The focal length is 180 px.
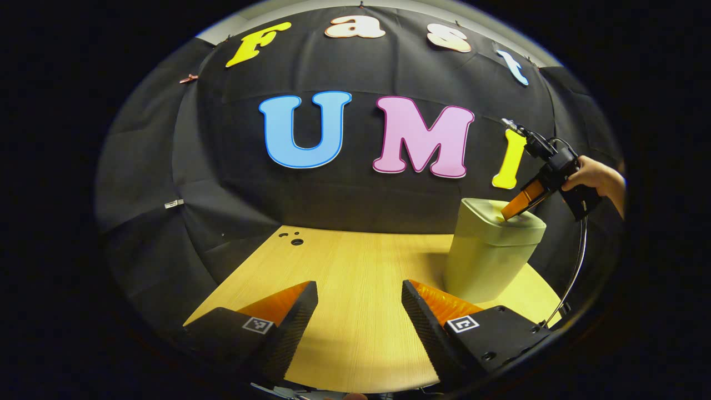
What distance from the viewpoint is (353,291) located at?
0.426 m

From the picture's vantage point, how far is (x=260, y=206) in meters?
0.647

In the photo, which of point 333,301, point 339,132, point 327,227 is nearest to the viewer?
point 333,301

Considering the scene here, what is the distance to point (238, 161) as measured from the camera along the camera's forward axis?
0.540 m

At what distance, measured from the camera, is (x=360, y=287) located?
1.454 ft

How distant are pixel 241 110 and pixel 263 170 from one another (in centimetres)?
27.7

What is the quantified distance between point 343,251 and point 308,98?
1.980ft

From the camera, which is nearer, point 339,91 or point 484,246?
point 484,246

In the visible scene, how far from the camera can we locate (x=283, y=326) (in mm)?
70

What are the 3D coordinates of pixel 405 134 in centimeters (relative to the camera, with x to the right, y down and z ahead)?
(15.6, -25.3, 50.6)

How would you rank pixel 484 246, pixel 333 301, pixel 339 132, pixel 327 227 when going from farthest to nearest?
pixel 327 227 → pixel 339 132 → pixel 333 301 → pixel 484 246

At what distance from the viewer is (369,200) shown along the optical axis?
635 mm

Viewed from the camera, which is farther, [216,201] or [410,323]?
[216,201]

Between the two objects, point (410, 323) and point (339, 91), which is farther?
point (339, 91)

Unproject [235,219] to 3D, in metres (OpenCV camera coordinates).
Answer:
(-0.511, 0.073, 0.628)

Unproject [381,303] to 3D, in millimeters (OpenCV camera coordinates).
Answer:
(67, 286, 387)

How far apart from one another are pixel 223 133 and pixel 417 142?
2.338 ft

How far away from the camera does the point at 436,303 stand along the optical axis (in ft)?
0.314

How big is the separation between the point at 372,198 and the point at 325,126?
32.0 centimetres

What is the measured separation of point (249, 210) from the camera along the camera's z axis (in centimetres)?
64.2

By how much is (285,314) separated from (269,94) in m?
0.659

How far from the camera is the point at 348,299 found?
398 mm

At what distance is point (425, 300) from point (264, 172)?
641 mm
